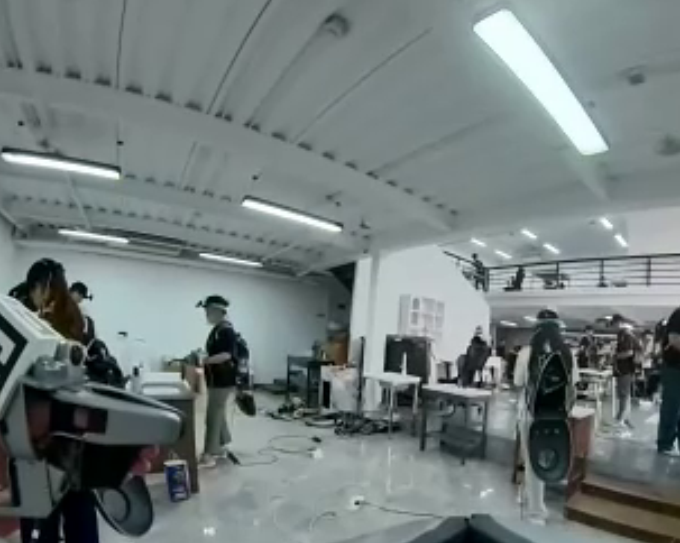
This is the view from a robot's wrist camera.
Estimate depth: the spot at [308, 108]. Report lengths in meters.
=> 2.679
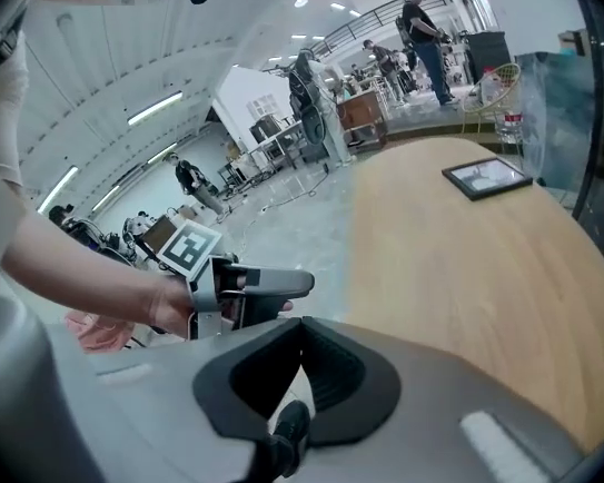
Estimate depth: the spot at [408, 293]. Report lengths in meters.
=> 0.235
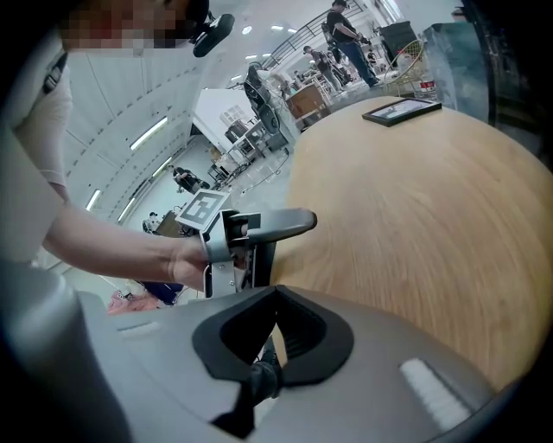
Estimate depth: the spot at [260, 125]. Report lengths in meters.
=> 2.434
